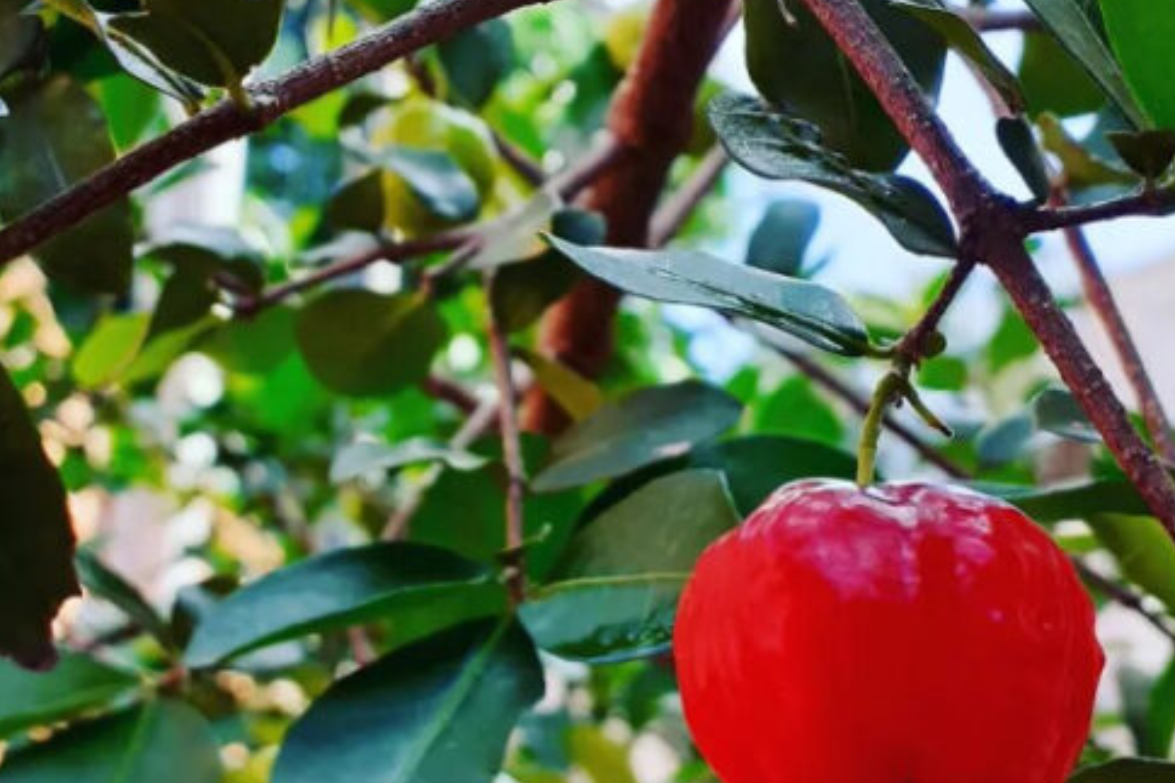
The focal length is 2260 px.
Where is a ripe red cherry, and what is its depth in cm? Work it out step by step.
Position in the image: (887, 665)
Edge pixels: (674, 641), (1096, 679)
Apparent size = sqrt((1096 - 674)^2 + (679 - 641)^2) = 424 px
Actual size: about 2.4 cm
Depth = focal length * actual size / apparent size = 2260 * 2.4 / 424 = 12.8 cm
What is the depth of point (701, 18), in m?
0.202
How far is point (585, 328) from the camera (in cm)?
22.9
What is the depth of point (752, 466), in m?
0.178
